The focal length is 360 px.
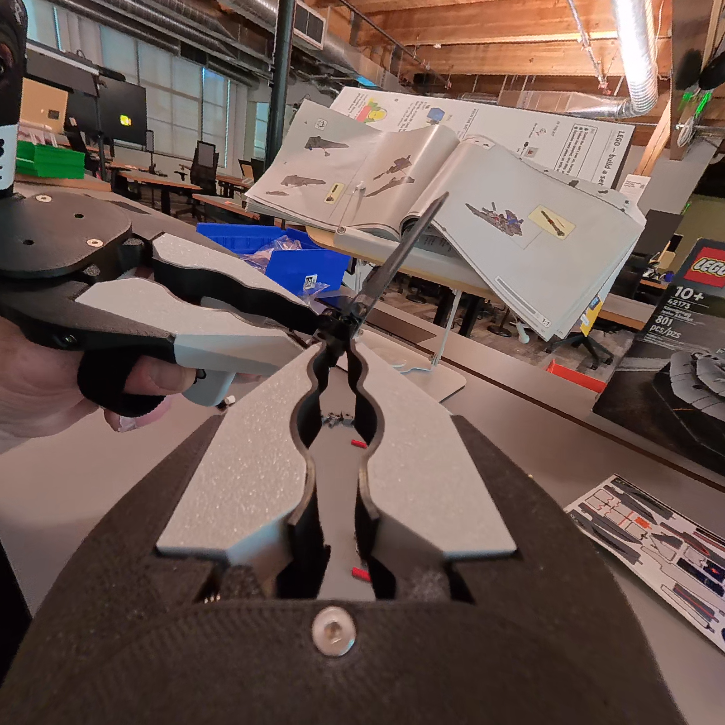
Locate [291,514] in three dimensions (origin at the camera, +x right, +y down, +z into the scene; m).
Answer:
(-0.014, 0.029, 0.067)

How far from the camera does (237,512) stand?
0.219 ft

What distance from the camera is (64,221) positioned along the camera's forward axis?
0.158 metres

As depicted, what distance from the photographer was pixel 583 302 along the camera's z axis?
0.428 metres

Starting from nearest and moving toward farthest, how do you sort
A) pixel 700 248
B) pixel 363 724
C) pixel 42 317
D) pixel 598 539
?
pixel 363 724 → pixel 42 317 → pixel 598 539 → pixel 700 248

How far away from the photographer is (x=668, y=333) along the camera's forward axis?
52.1cm

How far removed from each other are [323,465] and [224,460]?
10.63 inches

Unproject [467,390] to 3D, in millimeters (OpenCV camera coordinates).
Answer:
(153, 45, 557)

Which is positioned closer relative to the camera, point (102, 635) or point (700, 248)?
point (102, 635)

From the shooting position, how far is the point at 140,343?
0.439ft

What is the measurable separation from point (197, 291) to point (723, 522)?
22.04 inches

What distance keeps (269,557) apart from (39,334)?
12.9cm

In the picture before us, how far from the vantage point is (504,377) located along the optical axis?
0.642m

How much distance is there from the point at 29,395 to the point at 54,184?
1876 mm

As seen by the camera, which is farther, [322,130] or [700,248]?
[322,130]

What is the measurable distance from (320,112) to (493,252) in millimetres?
368

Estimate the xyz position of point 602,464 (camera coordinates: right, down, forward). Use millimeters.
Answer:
(287, 126, 458)

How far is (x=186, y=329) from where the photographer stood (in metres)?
0.141

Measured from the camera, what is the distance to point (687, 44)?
12.305 feet

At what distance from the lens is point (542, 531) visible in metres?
0.068

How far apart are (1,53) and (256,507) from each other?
0.572ft

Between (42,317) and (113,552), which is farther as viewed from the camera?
(42,317)

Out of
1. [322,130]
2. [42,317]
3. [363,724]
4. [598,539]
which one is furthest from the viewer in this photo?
[322,130]
